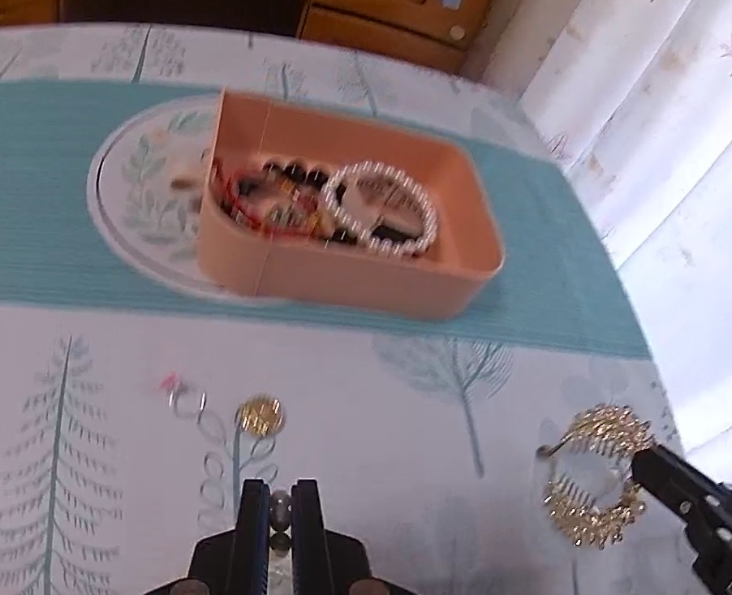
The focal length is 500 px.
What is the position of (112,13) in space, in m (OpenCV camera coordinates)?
(-0.479, -0.603, 0.805)

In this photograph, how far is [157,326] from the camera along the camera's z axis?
240 mm

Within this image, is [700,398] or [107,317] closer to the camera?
[107,317]

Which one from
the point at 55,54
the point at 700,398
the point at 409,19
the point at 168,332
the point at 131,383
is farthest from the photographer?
the point at 409,19

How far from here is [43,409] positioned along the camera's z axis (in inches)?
7.60

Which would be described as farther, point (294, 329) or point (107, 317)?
point (294, 329)

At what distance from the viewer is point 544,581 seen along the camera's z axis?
0.760 feet

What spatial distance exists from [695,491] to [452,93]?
461mm

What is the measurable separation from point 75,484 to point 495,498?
8.42 inches

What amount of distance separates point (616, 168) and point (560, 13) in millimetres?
300

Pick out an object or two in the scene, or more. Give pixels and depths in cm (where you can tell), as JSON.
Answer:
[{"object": "gold ring", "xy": [260, 416]}, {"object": "pearl strand", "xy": [280, 506]}, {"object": "clear ring", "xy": [185, 399]}, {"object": "comb", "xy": [595, 476], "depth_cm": 28.5}, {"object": "pink box", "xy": [335, 282], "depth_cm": 26.7}]

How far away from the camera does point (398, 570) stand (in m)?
0.211

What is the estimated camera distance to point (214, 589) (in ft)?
0.233

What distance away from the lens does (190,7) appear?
0.827 meters

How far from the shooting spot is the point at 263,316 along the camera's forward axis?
0.874ft

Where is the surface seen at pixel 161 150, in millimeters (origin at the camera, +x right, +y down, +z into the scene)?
(-138, -106, 318)

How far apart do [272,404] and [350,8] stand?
88.6 centimetres

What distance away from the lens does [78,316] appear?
0.227 m
